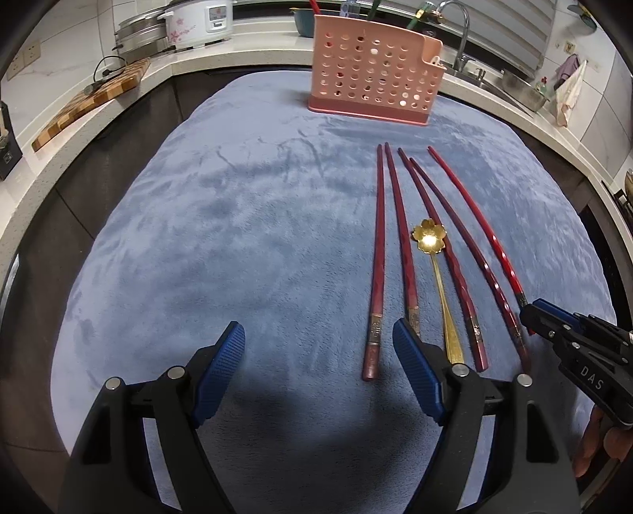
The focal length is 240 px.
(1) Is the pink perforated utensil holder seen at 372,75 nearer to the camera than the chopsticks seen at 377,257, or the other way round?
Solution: The chopsticks, it seems.
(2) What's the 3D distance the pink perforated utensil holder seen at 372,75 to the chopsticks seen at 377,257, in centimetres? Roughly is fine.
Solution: Somewhere around 25 cm.
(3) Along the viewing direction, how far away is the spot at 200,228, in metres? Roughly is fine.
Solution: I'd say 0.17 m.
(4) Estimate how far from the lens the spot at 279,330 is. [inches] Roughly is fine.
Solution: Roughly 5 in.
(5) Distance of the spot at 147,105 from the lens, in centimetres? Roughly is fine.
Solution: About 38 cm.
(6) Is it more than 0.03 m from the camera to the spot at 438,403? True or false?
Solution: true
